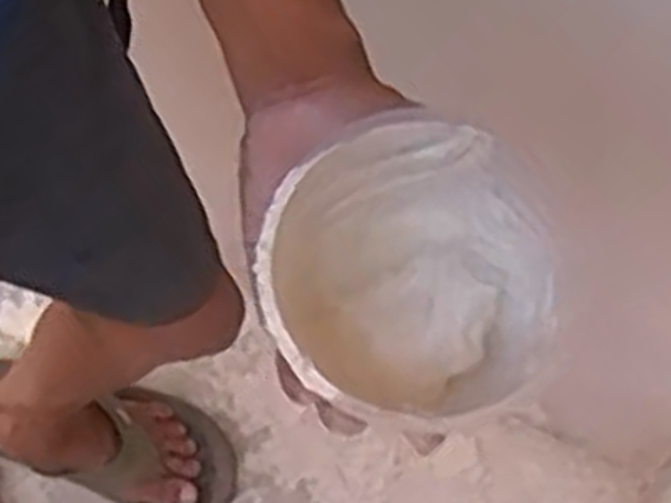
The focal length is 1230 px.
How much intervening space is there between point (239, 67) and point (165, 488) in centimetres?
73.7

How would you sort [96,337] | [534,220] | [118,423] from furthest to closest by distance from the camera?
1. [118,423]
2. [96,337]
3. [534,220]

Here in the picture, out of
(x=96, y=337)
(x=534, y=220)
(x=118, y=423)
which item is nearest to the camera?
(x=534, y=220)

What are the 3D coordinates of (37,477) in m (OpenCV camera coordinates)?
(-0.287, 0.218, 1.176)

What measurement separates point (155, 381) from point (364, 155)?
2.694ft

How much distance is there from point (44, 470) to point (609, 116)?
24.25 inches

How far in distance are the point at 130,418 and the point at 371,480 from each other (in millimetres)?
241

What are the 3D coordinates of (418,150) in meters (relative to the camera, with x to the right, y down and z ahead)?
(0.029, -0.036, 0.434)

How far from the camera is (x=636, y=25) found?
785 mm

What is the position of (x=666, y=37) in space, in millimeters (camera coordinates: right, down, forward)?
(205, -133, 773)

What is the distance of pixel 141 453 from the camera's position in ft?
3.804

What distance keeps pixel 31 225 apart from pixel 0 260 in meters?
0.043

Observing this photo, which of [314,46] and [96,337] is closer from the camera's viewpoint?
[314,46]

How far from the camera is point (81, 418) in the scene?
3.721ft

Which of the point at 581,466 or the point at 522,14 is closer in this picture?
the point at 522,14

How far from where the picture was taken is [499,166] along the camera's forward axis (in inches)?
17.07

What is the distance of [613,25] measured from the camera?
0.798m

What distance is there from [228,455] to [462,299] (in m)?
0.769

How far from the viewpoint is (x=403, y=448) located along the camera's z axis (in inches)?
47.45

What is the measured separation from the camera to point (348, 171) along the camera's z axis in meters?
0.430

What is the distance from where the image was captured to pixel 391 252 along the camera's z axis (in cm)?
48.2

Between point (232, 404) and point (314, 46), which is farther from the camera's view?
point (232, 404)

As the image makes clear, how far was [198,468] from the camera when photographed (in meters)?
1.174
